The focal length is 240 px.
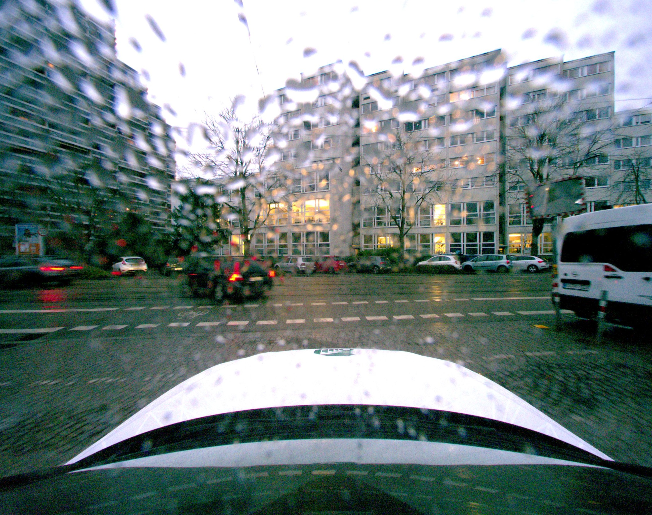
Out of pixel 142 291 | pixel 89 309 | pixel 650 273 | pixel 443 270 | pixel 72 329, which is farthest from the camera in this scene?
pixel 443 270

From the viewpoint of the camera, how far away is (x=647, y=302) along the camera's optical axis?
14.1ft

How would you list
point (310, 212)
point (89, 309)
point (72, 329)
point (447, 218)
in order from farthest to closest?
point (447, 218), point (310, 212), point (89, 309), point (72, 329)

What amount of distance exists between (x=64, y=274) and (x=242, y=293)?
1146 cm

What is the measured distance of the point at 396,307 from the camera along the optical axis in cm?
735

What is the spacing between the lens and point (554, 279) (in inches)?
228

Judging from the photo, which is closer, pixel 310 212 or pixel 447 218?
pixel 310 212

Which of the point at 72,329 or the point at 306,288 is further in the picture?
the point at 306,288

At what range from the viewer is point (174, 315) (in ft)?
22.1

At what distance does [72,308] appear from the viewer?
767 cm

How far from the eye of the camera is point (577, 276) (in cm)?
532

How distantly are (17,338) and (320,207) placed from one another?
82.2ft

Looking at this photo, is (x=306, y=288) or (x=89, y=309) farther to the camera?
(x=306, y=288)

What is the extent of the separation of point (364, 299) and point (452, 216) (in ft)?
103

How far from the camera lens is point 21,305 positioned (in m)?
8.01

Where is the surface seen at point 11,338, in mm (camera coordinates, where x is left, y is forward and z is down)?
(6923, 5294, 1756)

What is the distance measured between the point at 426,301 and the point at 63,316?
35.3 feet

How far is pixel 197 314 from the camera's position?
22.4 feet

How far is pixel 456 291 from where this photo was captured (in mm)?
10368

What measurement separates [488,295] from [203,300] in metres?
10.5

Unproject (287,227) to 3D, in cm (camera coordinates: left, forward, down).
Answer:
(526, 2979, -346)

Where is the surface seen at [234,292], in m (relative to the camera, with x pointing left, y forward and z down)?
(3.05, 7.73, 1.14)

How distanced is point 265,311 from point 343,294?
349cm
